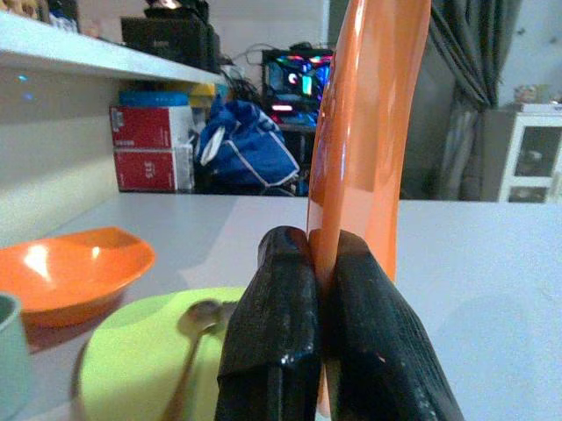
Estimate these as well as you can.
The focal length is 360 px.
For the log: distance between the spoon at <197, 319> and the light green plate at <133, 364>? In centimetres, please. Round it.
8 centimetres

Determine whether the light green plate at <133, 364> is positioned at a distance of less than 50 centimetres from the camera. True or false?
True

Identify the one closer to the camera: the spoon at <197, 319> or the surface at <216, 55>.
The spoon at <197, 319>

